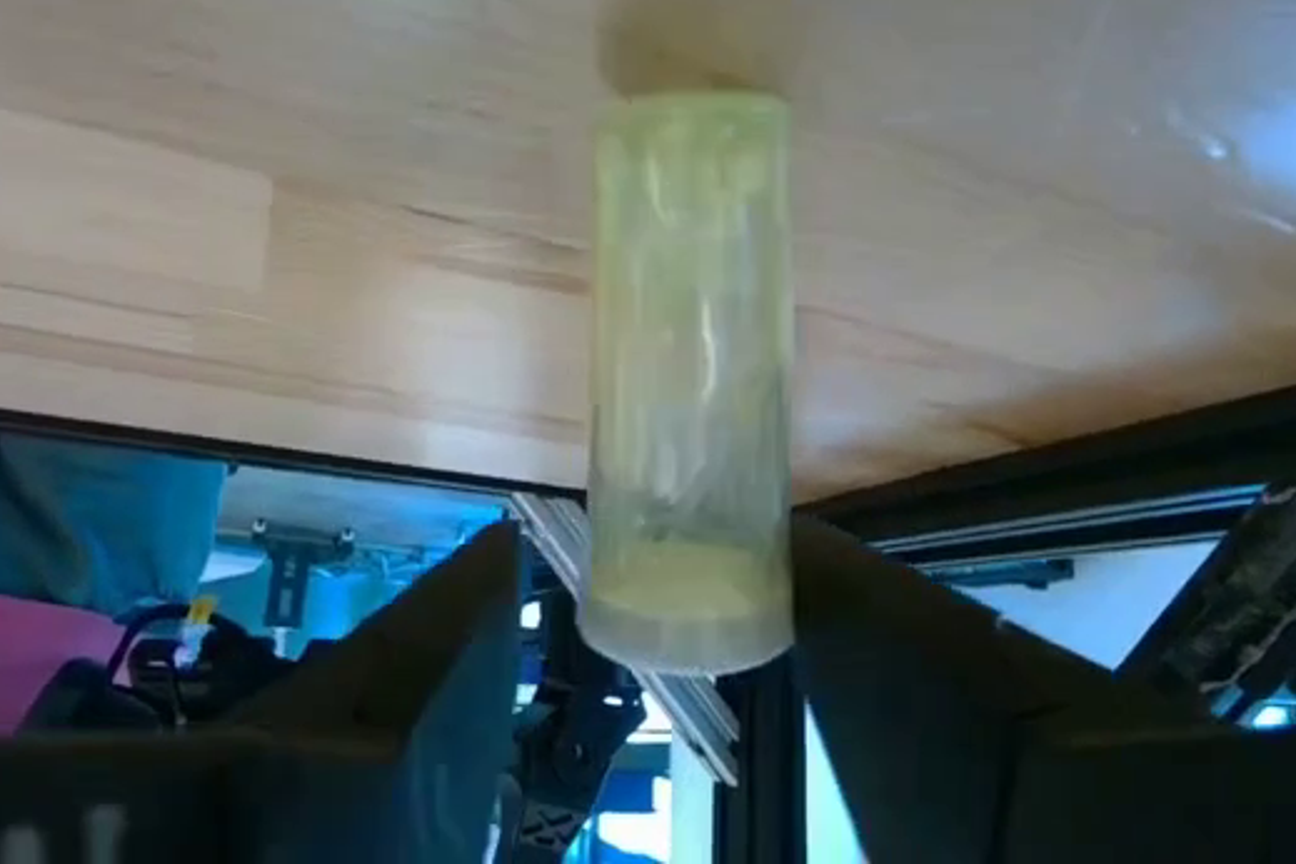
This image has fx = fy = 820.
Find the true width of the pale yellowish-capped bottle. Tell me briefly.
It's about 2.4 cm across.

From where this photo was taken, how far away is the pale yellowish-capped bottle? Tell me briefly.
9.3 cm from the camera.

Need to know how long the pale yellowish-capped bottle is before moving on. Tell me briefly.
Looks like 6.6 cm.

